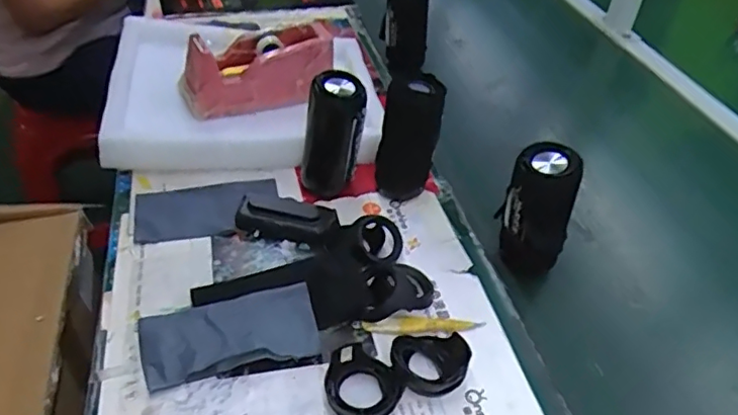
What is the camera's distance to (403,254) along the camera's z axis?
2.158 ft

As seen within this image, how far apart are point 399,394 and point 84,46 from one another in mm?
1273

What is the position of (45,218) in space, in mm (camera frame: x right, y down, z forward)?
(-412, 14, 765)

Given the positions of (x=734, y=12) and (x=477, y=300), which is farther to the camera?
(x=734, y=12)

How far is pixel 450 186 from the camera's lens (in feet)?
2.540

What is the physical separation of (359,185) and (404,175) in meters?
0.057

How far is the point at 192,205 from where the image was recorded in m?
0.700

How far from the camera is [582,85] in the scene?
1.280m

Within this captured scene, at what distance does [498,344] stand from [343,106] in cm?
28.9

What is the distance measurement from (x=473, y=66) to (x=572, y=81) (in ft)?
1.052

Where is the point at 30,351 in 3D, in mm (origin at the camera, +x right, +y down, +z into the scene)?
(-509, 217, 903)

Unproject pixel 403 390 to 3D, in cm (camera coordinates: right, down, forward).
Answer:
(3.0, 15.5, 50.8)

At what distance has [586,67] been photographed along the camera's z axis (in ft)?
4.324

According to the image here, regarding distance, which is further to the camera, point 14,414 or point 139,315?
point 14,414

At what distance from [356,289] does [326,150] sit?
17.7 centimetres

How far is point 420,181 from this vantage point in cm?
72.7

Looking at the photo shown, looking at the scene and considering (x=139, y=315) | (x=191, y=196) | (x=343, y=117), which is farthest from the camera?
(x=191, y=196)

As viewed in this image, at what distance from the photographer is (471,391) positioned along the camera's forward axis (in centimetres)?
53.4

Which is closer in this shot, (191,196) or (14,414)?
(191,196)

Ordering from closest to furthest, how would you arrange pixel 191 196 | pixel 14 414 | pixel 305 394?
pixel 305 394
pixel 191 196
pixel 14 414

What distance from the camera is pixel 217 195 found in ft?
2.320

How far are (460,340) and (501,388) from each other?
0.055 metres

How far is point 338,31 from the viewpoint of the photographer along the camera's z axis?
1129mm
